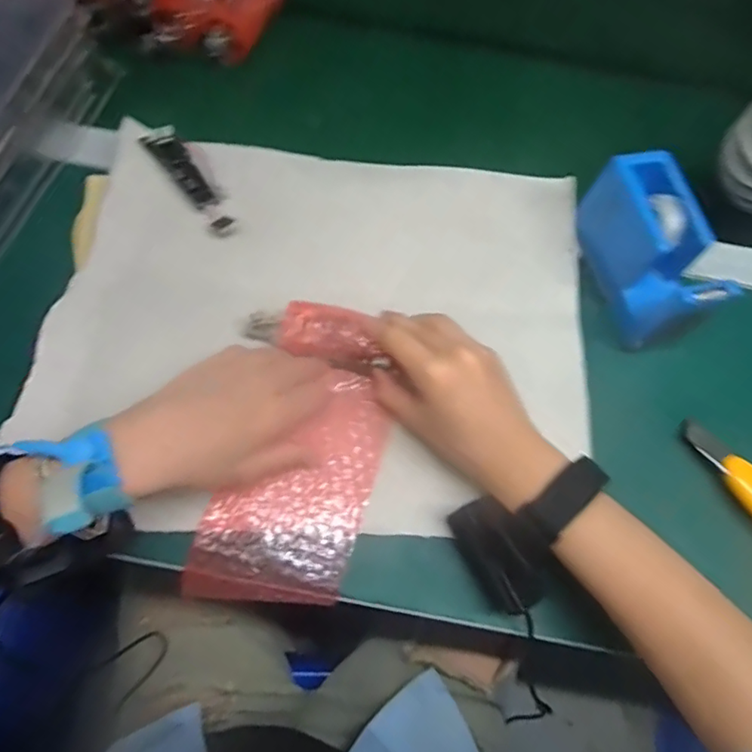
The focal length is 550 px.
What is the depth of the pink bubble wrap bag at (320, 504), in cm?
37.5
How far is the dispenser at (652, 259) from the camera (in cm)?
41.7
